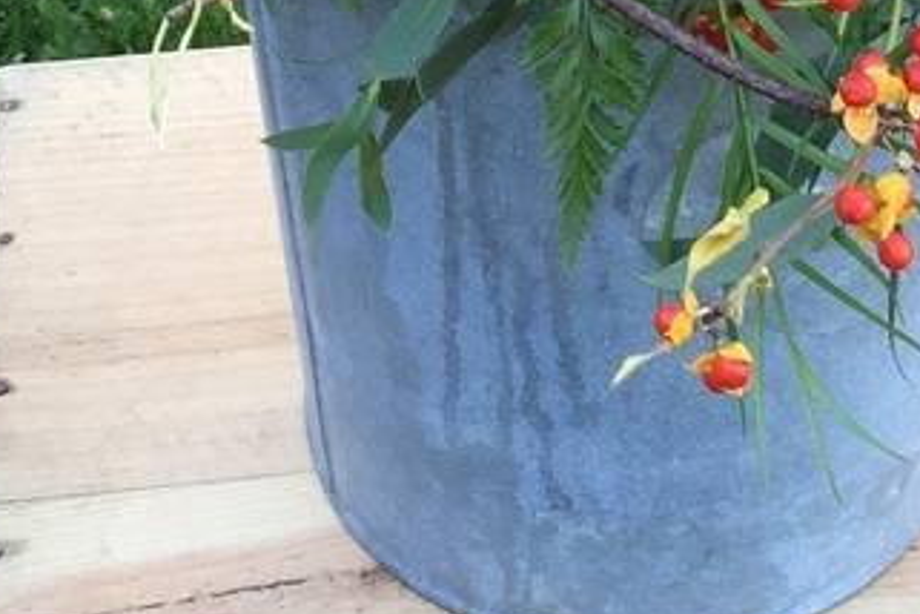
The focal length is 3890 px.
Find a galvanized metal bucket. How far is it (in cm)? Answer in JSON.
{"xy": [545, 342], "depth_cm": 114.1}
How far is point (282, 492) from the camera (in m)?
1.318
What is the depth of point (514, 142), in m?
1.090
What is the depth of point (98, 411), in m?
1.349
